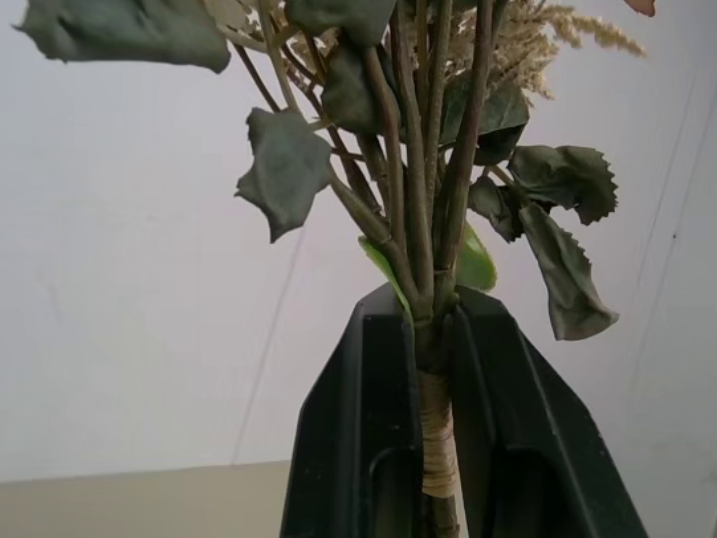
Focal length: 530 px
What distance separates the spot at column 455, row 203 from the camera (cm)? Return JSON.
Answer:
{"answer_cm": 9.6}
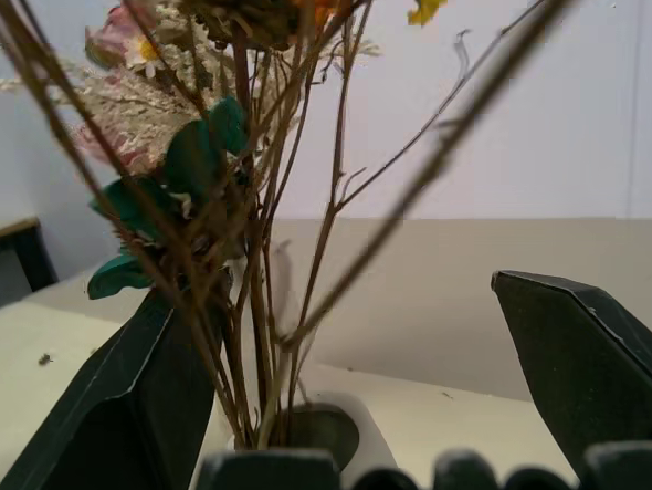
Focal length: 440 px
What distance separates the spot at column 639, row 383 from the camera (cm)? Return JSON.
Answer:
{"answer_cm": 6.1}
